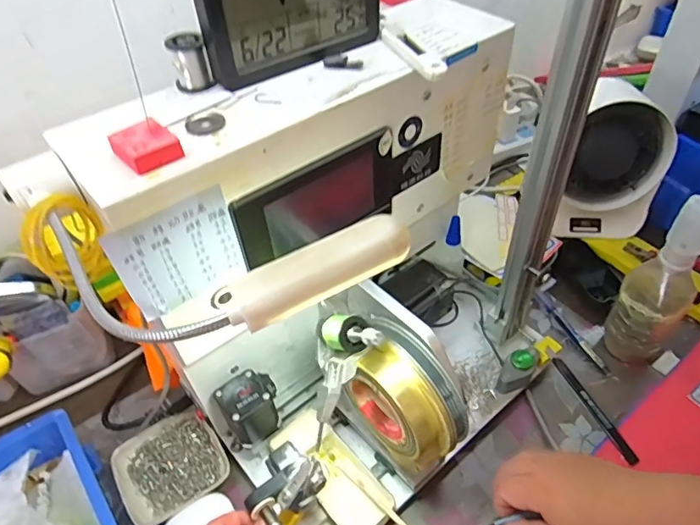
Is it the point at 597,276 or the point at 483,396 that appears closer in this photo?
the point at 483,396

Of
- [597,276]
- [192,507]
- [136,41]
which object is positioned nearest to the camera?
[192,507]

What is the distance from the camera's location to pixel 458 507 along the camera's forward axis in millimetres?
481

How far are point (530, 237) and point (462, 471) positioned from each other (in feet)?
0.803

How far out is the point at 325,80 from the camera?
1.188 ft

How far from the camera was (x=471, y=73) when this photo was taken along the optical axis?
1.353 ft

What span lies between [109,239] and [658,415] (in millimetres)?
529

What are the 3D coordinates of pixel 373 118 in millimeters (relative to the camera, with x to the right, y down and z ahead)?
(17, -104, 370)

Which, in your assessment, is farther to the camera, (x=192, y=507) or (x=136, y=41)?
(x=136, y=41)

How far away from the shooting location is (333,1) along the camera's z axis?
363mm

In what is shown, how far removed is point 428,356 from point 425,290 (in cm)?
15.6

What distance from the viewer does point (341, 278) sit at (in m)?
0.221

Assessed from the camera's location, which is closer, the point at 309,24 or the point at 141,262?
the point at 141,262

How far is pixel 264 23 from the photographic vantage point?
34.3 cm

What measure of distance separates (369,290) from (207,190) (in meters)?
0.150

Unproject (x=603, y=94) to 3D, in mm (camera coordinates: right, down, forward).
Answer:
(327, -217, 645)

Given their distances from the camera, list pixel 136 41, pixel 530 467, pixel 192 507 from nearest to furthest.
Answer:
pixel 530 467, pixel 192 507, pixel 136 41

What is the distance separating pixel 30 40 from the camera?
1.612 ft

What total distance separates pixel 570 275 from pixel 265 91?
486 millimetres

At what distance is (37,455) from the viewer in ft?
1.648

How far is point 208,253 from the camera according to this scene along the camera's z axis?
1.109ft

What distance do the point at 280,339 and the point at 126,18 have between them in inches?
13.78

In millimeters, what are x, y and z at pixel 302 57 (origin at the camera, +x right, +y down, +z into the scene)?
(-34, -149, 375)
